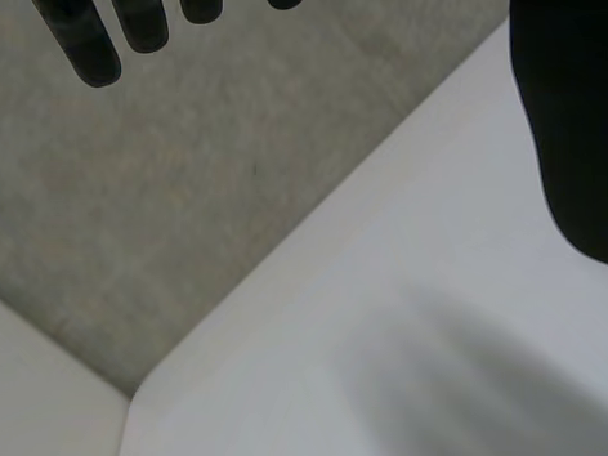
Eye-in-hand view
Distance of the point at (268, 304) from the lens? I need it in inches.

22.9 in

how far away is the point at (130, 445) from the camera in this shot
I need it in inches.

23.0 in

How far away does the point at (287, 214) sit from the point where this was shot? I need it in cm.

71.8 cm

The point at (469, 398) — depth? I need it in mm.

278 mm

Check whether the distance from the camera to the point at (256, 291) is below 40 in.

yes

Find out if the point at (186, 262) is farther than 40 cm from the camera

yes

